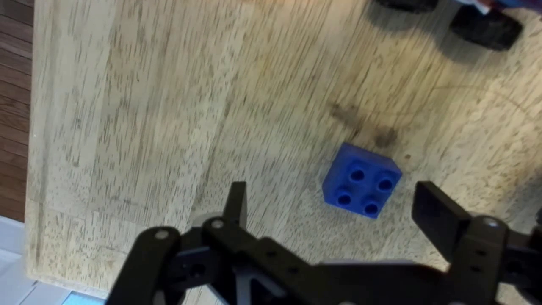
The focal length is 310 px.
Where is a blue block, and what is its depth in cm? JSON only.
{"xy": [363, 179], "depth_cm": 16.2}
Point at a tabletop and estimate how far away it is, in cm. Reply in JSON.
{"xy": [161, 118], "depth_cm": 17.7}
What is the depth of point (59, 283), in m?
0.233
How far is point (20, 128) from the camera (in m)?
1.220
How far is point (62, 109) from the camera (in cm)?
17.6
